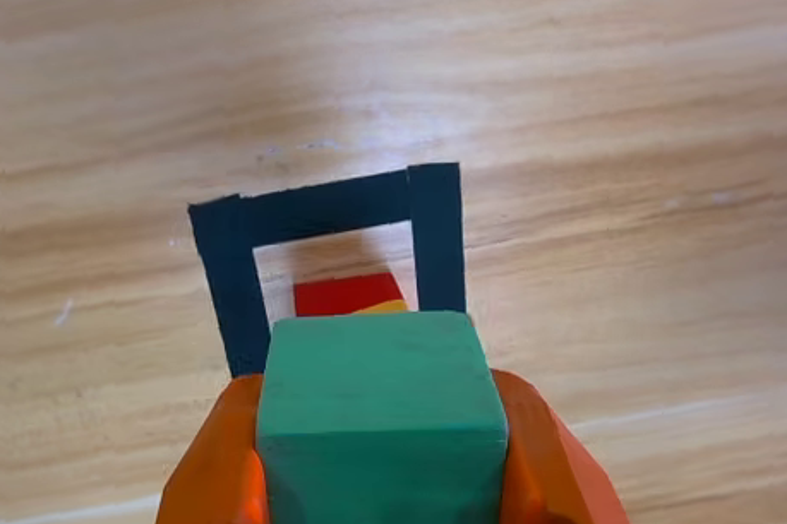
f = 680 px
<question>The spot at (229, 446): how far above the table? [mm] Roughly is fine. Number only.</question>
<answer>158</answer>
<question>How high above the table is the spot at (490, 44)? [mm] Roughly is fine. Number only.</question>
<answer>0</answer>
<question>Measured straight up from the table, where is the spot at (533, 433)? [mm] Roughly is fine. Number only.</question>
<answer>163</answer>
